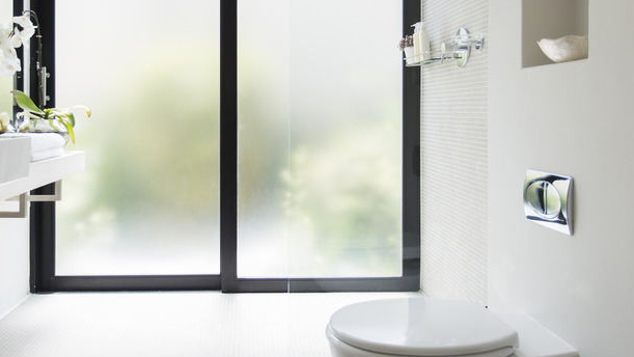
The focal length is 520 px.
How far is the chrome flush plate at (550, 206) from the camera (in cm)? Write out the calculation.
Edge pixels: (527, 170), (572, 234)
True size: about 21.8 cm
Size in pixels = sqrt((572 - 527)^2 + (234 - 170)^2) = 78 px
Depth = focal length * true size / size in pixels = 520 * 21.8 / 78 = 145.3 cm
